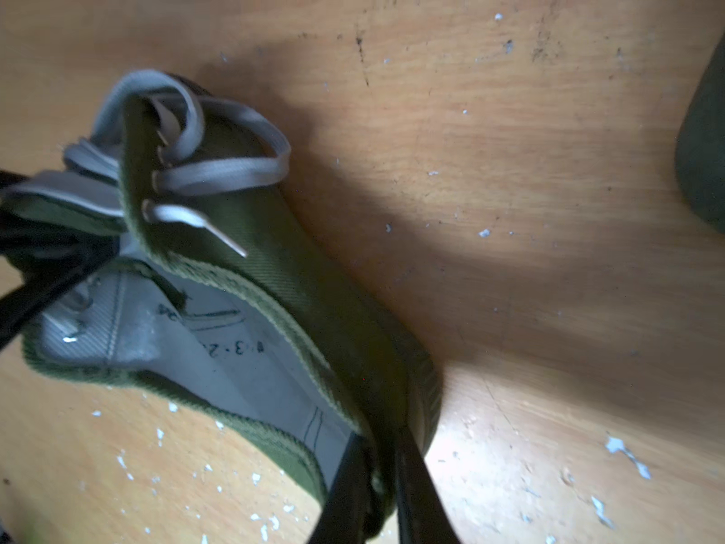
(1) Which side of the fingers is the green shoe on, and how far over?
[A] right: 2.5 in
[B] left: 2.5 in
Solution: B
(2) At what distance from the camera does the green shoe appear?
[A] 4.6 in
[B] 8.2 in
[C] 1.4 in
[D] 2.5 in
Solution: A
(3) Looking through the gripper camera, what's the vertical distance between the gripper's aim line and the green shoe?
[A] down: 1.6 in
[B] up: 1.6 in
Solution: B
